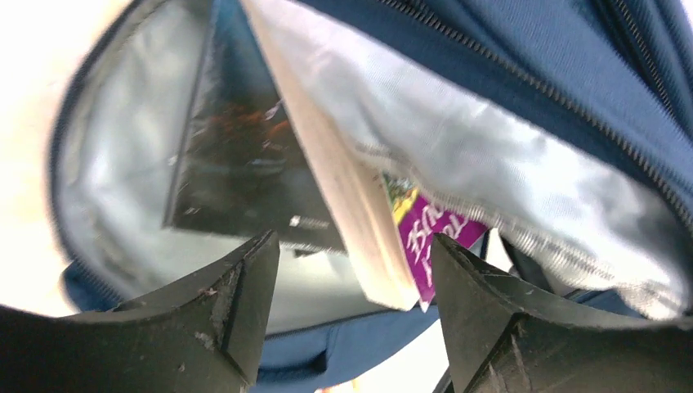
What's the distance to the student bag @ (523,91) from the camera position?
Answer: 132mm, roughly.
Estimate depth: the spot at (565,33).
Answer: I'd say 126mm.
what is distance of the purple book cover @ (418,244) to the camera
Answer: 190mm or so.
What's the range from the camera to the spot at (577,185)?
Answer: Roughly 137mm.
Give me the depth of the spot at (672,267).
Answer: It's roughly 134mm from the lens.
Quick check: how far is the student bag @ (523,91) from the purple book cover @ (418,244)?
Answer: Close to 92mm.
